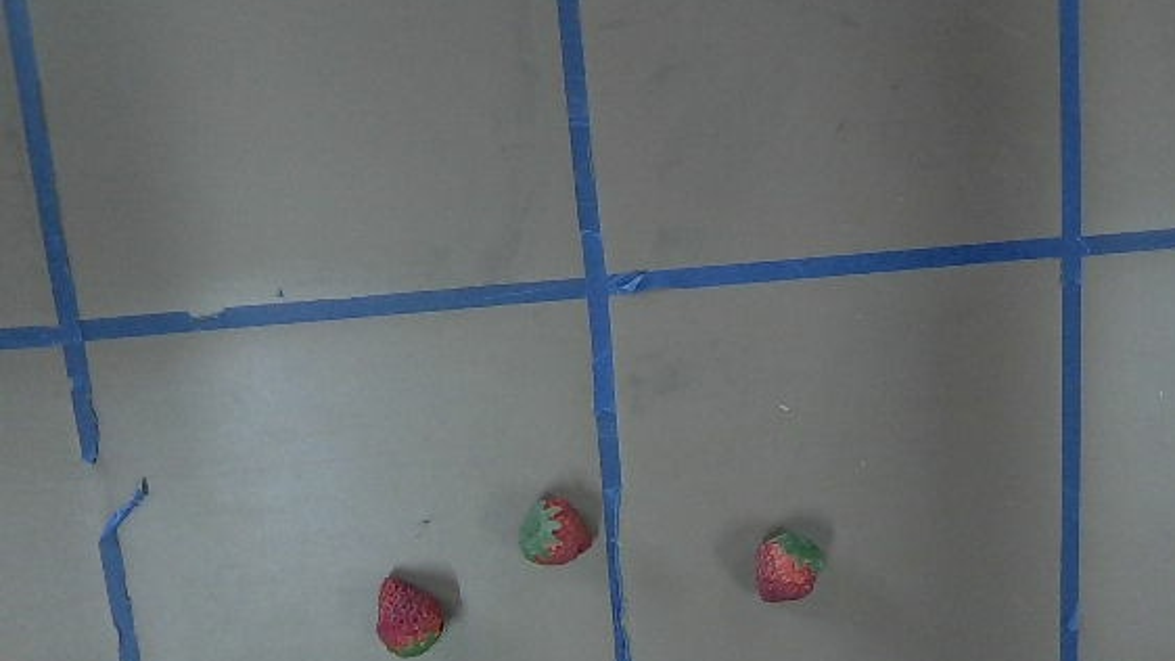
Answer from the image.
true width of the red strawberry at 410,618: 3 cm
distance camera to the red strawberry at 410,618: 46 cm
